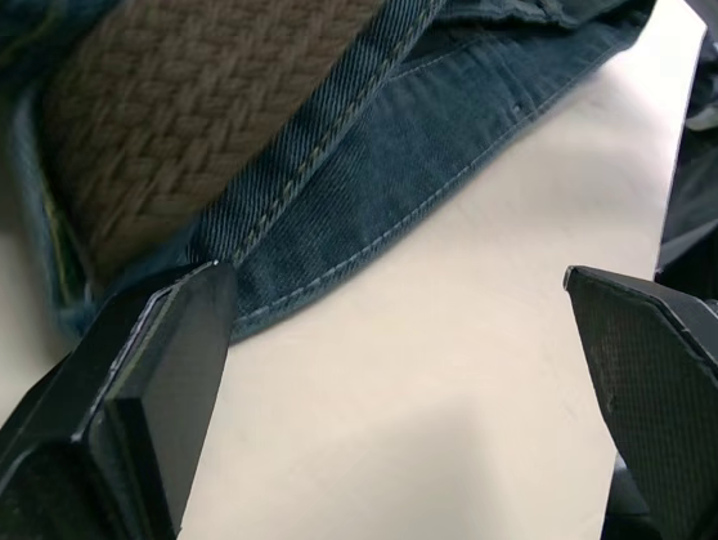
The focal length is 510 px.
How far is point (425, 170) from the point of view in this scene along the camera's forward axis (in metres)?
0.149

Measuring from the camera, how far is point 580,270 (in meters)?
0.096

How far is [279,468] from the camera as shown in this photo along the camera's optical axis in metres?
0.094

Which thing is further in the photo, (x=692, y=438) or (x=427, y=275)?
(x=427, y=275)

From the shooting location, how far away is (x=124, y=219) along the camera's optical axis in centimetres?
8.1

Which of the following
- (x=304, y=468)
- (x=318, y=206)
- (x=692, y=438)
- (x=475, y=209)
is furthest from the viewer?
(x=475, y=209)

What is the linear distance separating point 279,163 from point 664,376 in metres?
0.079

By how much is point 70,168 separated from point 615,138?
0.798 ft

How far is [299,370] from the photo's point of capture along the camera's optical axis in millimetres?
105

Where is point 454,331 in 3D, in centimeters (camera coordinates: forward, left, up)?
(13.2, -2.5, -1.6)

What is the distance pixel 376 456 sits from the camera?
0.345 ft

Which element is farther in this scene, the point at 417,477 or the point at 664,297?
the point at 417,477

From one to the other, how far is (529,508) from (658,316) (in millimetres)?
70

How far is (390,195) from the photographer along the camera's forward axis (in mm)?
137

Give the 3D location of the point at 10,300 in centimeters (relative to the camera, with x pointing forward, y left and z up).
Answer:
(8.2, 5.6, -0.5)

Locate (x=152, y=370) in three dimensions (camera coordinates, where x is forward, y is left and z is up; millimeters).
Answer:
(62, 25, -12)

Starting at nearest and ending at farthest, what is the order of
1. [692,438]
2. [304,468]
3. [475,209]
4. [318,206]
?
[692,438]
[304,468]
[318,206]
[475,209]

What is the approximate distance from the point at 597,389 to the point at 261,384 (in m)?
0.063

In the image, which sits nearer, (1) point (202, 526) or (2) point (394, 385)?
(1) point (202, 526)

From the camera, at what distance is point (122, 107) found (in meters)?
0.079

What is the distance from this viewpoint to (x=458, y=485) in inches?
4.42

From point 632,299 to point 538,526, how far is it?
0.230ft

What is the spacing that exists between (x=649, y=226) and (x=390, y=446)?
17.6 cm
